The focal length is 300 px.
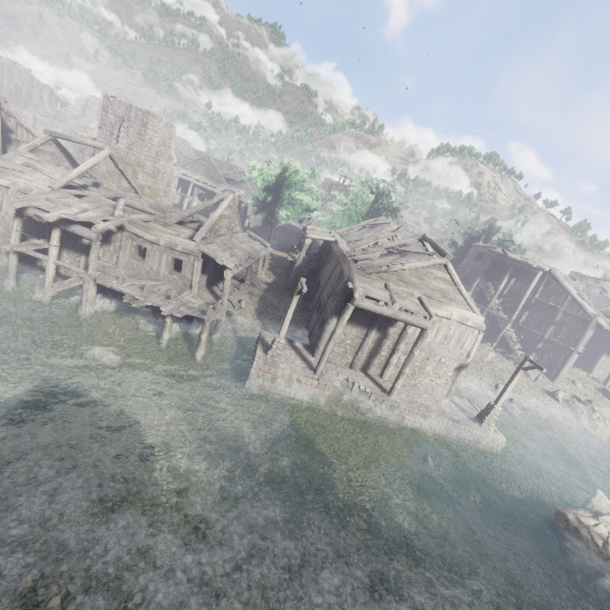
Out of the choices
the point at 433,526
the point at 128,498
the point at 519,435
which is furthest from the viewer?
the point at 519,435

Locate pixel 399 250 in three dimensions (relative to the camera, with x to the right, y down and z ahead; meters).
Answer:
(5.94, -3.43, 19.09)

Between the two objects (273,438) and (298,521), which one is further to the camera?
(273,438)

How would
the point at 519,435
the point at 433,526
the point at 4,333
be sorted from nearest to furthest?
the point at 433,526 → the point at 4,333 → the point at 519,435

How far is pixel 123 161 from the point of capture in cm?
3156

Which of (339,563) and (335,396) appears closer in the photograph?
(339,563)

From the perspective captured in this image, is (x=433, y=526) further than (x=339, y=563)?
Yes

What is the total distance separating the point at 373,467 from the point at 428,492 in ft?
8.61

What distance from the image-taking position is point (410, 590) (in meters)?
9.52

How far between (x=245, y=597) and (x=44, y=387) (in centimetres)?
1082

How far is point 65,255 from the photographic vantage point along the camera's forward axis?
19219mm

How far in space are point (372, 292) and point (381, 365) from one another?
19.2ft

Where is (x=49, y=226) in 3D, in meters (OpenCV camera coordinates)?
(-15.75, -4.84, 18.77)

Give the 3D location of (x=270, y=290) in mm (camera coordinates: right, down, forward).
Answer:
(-3126, -1327, 27406)

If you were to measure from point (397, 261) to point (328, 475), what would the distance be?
11584 mm

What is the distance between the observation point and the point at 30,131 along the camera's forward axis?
85.6 ft

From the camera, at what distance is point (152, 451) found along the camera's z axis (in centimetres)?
1116

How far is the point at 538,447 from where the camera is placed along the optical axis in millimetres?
20062

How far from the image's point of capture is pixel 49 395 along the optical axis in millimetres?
12023

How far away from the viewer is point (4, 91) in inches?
1903

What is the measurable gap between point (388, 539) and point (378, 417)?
7003 mm

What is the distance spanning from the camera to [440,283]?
59.2 feet

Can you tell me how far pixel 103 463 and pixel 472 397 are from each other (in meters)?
23.3
